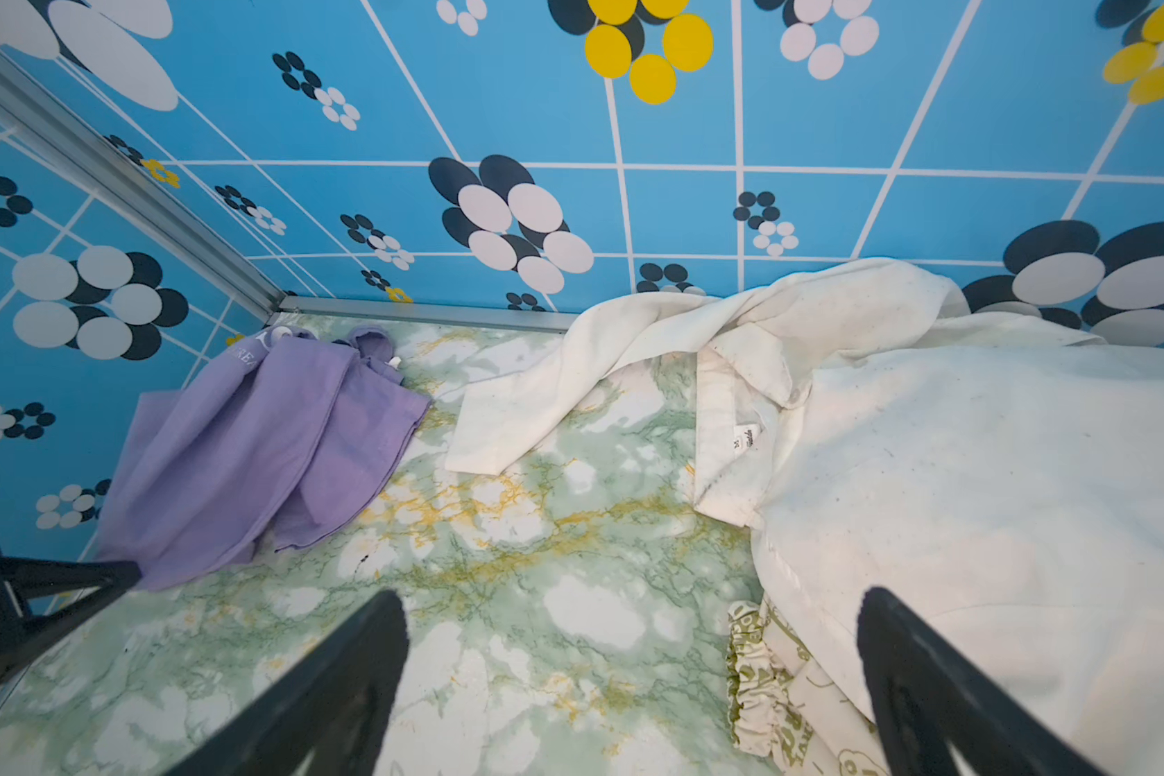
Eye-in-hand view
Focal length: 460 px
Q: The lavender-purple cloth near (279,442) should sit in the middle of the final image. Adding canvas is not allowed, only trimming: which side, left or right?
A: right
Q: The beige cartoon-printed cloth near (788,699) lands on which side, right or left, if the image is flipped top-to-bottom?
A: right
